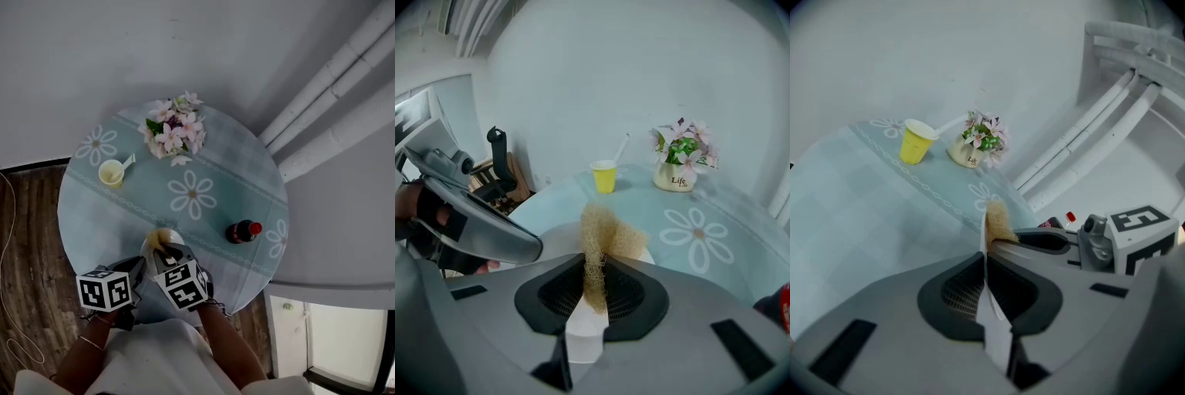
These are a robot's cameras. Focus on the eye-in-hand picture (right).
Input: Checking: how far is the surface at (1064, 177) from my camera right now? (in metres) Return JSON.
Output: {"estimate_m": 0.54}
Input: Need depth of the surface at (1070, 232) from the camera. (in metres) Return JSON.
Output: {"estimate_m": 0.14}
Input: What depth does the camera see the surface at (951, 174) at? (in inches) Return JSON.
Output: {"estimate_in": 12}
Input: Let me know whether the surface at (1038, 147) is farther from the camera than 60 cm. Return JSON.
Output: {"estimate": true}
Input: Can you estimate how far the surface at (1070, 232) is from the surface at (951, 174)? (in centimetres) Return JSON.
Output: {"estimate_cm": 29}
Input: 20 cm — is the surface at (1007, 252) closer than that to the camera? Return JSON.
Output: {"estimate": true}
